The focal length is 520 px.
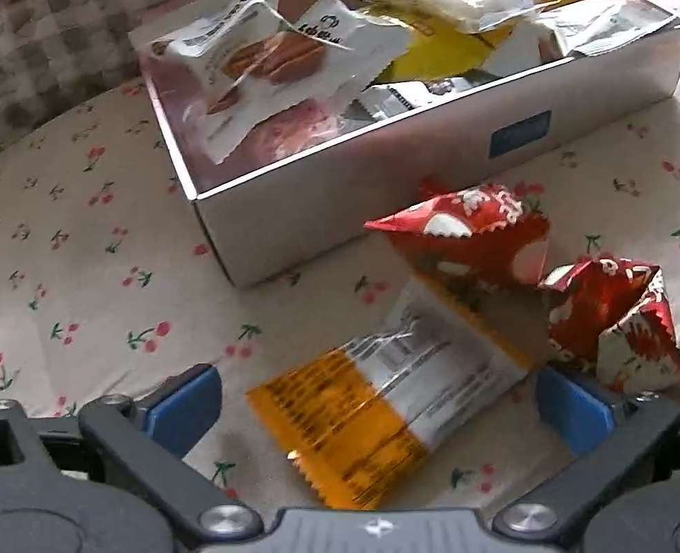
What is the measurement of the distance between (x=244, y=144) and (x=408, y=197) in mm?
68

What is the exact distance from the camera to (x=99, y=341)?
0.607 ft

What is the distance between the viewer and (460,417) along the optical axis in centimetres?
14.1

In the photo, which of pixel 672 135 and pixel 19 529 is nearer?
pixel 19 529

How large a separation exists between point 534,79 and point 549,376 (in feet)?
0.368

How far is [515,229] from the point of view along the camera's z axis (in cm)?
13.0

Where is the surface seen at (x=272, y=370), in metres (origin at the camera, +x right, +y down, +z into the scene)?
(-0.023, 0.031, 0.169)

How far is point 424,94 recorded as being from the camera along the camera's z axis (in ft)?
0.678

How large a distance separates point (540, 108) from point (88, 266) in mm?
202

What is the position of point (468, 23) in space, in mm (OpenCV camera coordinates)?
(58, -117, 211)

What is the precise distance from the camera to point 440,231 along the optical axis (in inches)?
5.49

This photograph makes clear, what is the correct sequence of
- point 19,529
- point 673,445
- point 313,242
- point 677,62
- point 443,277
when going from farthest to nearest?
point 677,62 → point 313,242 → point 443,277 → point 673,445 → point 19,529

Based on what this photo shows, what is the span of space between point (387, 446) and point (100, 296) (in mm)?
134

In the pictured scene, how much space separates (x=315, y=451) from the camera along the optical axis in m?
0.140

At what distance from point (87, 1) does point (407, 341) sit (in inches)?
11.93

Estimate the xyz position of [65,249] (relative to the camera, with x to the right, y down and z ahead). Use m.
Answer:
(-0.131, -0.011, 0.219)

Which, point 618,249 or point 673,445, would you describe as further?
point 618,249

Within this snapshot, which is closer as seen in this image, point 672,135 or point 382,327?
point 382,327

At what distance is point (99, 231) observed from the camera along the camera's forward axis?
22.1 centimetres

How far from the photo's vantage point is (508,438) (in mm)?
142

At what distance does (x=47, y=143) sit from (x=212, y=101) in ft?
0.515

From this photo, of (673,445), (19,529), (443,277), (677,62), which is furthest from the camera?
(677,62)

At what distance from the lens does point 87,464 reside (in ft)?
0.282
